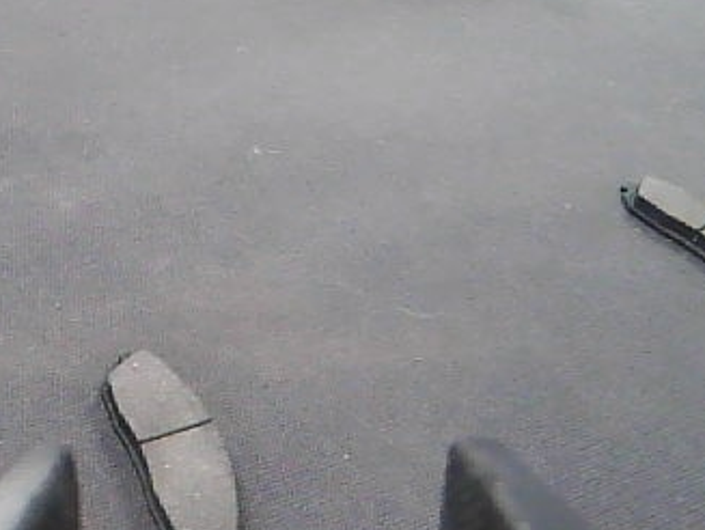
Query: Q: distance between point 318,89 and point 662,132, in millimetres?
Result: 220
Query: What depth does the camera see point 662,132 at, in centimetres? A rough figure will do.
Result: 69
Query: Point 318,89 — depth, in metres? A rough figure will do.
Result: 0.67
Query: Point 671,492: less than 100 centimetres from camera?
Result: Yes.
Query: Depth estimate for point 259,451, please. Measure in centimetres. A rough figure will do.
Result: 44
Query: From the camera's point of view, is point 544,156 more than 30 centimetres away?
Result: Yes.
